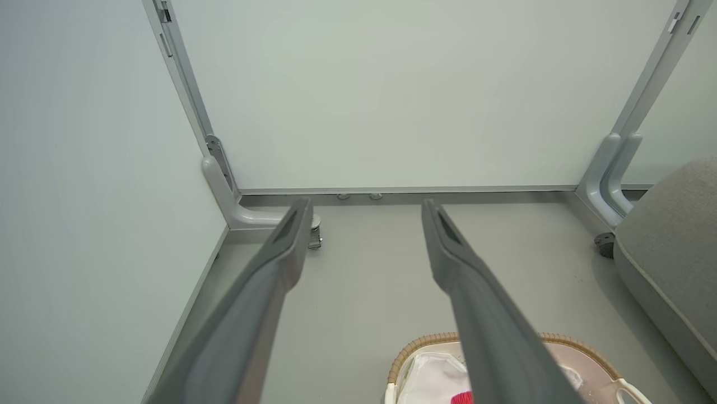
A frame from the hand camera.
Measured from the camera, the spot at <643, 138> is 26.1 inches away.
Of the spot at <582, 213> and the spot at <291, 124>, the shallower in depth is the spot at <291, 124>.
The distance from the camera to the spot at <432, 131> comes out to 24.9 inches.
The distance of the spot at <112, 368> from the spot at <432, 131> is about 26.4 inches.
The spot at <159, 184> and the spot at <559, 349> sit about 24.3 inches from each other.
